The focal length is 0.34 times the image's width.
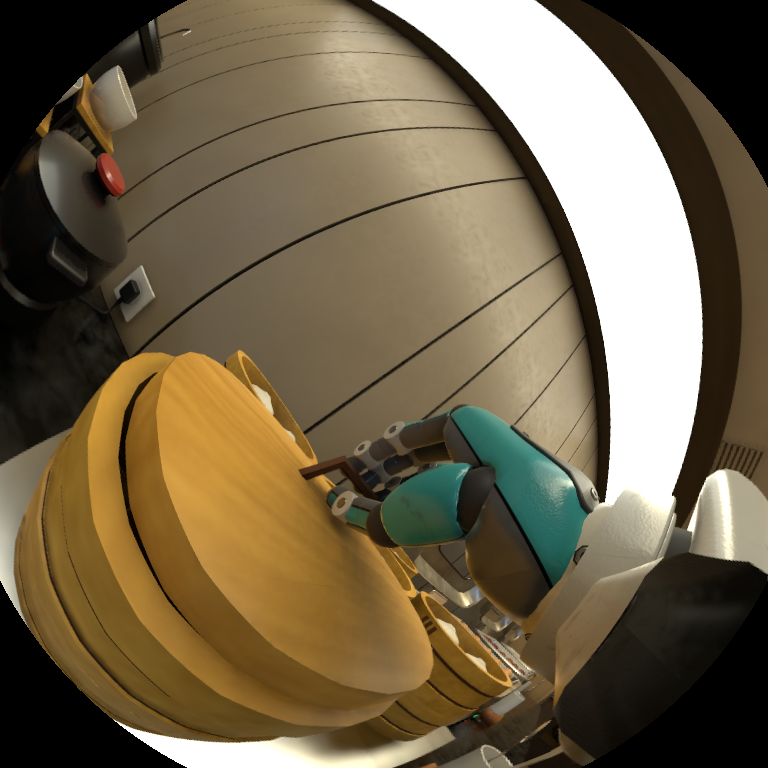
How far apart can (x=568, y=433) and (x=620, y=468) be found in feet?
2.103

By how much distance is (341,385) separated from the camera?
523mm

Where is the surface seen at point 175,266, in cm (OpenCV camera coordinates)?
(-40.8, -23.0, 35.7)

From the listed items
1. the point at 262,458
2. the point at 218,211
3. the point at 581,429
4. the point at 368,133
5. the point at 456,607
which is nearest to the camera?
the point at 262,458

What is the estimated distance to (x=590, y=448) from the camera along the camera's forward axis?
1081 mm

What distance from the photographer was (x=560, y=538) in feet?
0.106

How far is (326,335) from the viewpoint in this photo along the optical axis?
1.635 ft

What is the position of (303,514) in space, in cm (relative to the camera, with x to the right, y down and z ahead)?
(-2.3, 3.7, 6.5)

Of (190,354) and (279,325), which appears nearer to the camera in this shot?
(190,354)

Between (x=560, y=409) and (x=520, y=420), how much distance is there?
0.279 metres

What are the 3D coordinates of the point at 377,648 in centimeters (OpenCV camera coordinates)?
(-0.2, 6.3, 3.9)

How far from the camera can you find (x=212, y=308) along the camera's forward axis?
404 millimetres

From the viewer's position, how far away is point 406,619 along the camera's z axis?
6.9cm

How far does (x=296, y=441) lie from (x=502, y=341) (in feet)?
1.993

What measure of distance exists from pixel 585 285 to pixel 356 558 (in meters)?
1.186

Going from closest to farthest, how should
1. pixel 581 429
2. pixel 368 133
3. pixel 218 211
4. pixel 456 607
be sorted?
pixel 218 211, pixel 368 133, pixel 456 607, pixel 581 429

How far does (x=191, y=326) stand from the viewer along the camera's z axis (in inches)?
15.40

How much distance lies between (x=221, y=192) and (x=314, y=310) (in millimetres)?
348

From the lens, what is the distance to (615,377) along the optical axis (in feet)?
2.808

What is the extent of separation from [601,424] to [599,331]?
556mm

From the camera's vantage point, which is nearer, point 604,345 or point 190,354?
point 190,354

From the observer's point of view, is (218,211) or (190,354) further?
(218,211)

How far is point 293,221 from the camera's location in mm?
437
